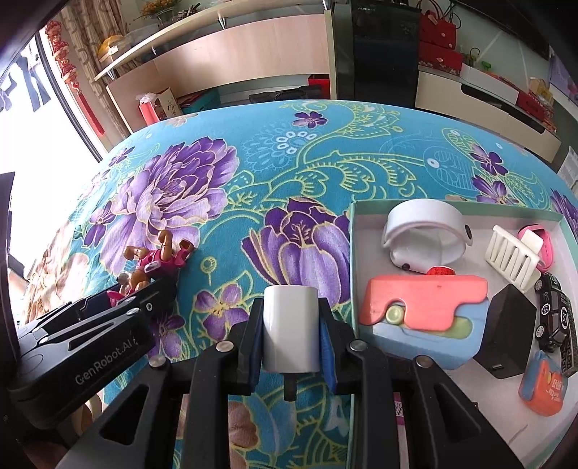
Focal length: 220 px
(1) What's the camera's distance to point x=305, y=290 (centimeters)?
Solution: 10.4 centimeters.
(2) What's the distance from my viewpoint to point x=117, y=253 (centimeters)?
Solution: 18.8 centimeters.
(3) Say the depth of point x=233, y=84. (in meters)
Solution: 1.270 meters.
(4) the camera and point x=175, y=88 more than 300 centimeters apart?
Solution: No.
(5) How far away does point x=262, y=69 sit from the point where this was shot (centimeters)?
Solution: 101.4 centimeters.
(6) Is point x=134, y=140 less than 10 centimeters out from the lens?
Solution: No.
